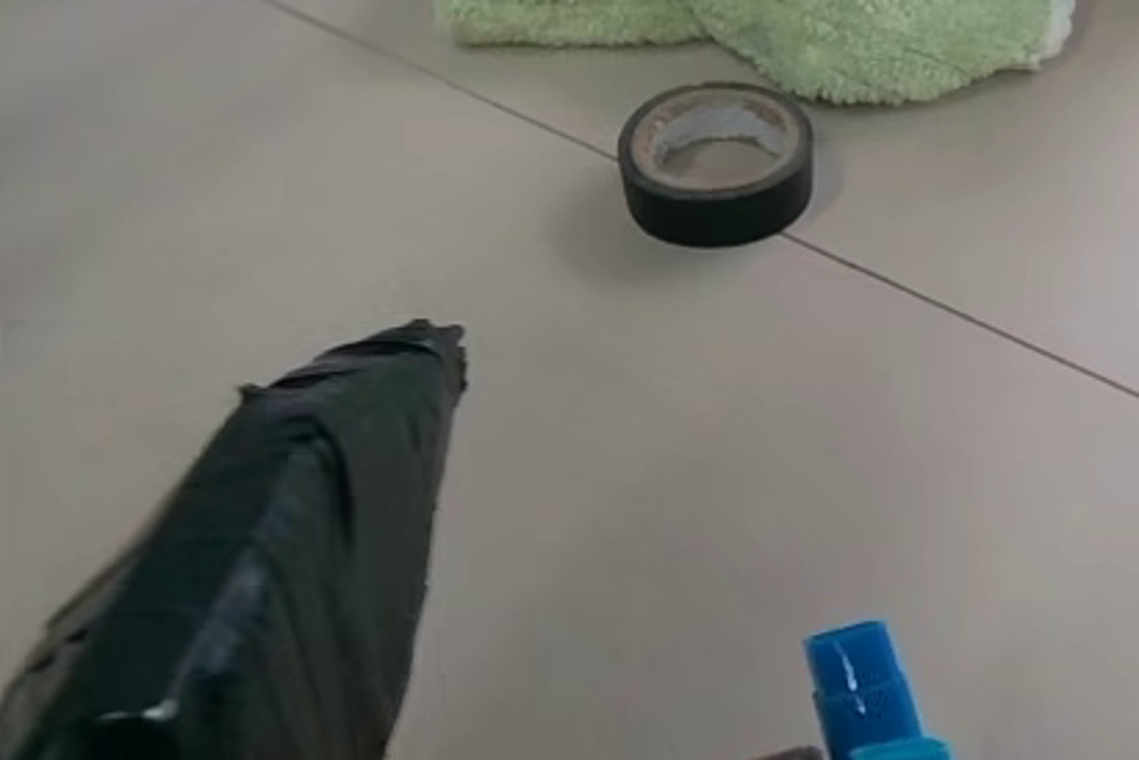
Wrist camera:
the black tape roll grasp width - 4.9cm.
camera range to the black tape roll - 27.5cm.
